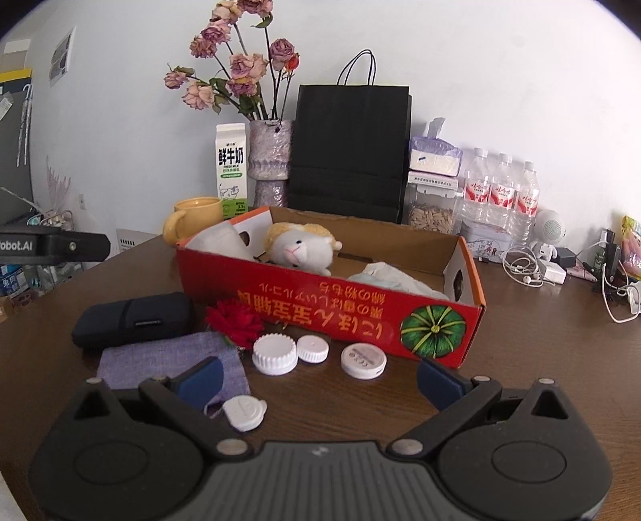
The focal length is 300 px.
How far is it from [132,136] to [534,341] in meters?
1.367

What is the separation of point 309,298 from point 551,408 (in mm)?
229

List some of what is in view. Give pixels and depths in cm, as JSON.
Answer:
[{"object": "red flower", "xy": [236, 320], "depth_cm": 26.1}, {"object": "cloth", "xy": [172, 362], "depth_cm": 23.5}, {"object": "box", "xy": [329, 308], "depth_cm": 27.5}, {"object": "dark case", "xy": [132, 318], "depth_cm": 24.9}, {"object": "plush", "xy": [301, 249], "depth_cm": 33.0}]

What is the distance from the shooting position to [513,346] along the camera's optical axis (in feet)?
0.960

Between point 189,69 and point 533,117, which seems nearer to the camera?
point 533,117

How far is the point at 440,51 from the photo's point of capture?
1.590 feet

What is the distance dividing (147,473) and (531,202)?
0.727 meters

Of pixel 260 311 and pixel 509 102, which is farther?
pixel 509 102

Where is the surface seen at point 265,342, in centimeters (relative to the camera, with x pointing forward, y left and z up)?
(26.1, 5.0, -4.7)

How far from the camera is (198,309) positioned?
328 mm

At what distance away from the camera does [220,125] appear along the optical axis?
23.63 inches

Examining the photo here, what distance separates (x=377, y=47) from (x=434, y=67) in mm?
143

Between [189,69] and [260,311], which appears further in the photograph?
[189,69]

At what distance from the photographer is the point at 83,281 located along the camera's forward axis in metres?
0.373

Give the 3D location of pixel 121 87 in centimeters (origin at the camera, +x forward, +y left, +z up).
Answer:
(81.7, 83.7, 84.3)

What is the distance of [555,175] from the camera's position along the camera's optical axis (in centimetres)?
50.5

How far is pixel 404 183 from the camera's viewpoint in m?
0.570

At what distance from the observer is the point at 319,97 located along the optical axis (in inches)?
21.79
